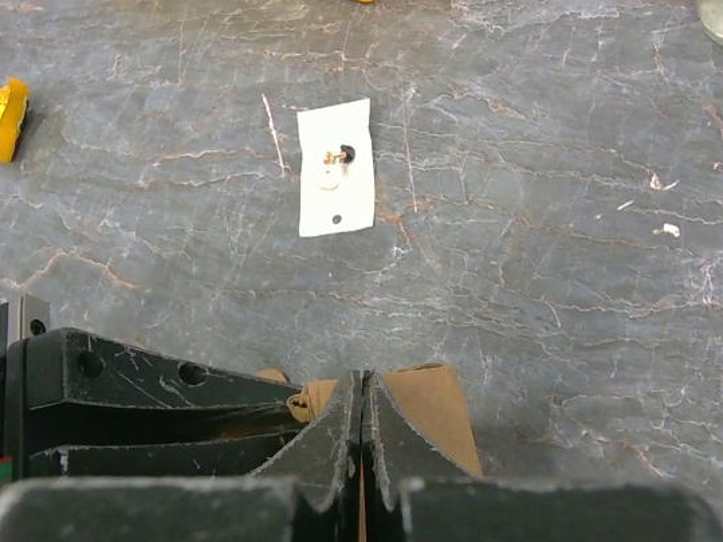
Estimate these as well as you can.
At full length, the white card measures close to 3 inches.
